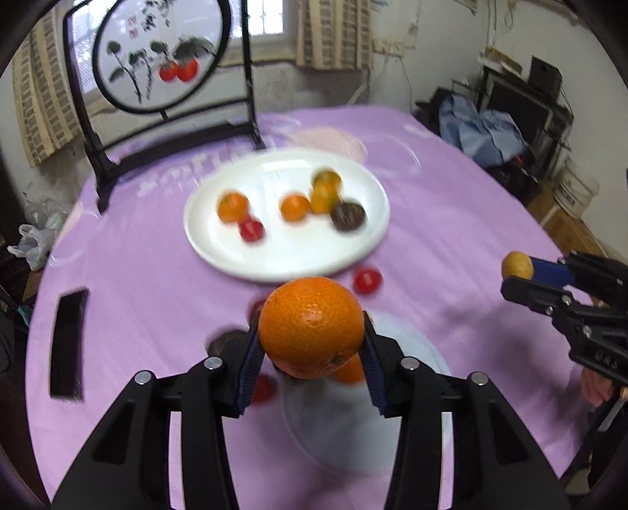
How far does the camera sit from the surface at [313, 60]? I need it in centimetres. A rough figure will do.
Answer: 69 centimetres
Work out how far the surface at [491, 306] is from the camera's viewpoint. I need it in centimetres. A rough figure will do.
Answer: 22 centimetres
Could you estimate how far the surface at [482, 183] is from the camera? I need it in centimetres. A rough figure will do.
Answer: 38 centimetres
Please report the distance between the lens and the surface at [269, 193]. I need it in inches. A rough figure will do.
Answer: 13 inches
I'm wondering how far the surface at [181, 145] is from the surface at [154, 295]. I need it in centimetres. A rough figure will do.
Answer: 32 centimetres
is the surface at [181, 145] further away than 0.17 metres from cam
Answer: yes
